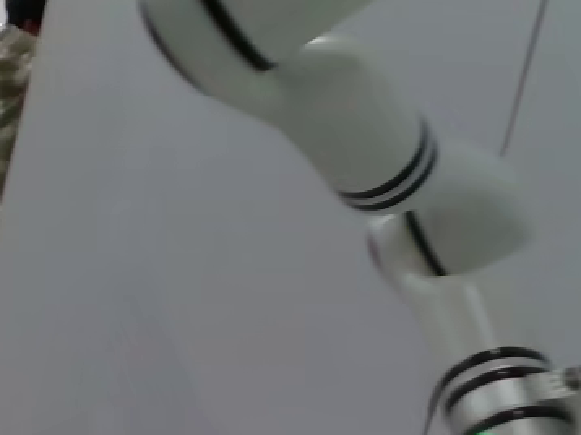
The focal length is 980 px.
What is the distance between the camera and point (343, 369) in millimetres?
752

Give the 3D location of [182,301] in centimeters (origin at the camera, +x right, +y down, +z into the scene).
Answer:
(-8.3, 6.5, 75.5)

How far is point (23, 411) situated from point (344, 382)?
0.254 meters

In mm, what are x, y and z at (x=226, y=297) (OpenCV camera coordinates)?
(-49, 62, 755)

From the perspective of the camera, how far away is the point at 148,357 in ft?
2.479

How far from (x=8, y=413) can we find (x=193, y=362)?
0.505 ft

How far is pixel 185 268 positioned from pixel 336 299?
0.389ft

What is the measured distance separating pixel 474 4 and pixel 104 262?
33.7 cm

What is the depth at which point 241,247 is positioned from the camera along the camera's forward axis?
0.755 metres

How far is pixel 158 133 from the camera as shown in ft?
2.482

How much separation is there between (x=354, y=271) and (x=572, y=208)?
0.165m

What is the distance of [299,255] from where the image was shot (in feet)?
2.472

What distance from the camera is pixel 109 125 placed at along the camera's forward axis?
0.757 metres

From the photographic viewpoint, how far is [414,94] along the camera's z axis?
0.752 metres

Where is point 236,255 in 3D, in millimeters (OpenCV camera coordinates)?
(-42, 29, 755)

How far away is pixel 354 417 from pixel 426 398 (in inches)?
2.20

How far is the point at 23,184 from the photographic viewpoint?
0.759m

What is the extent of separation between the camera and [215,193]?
75.5 centimetres
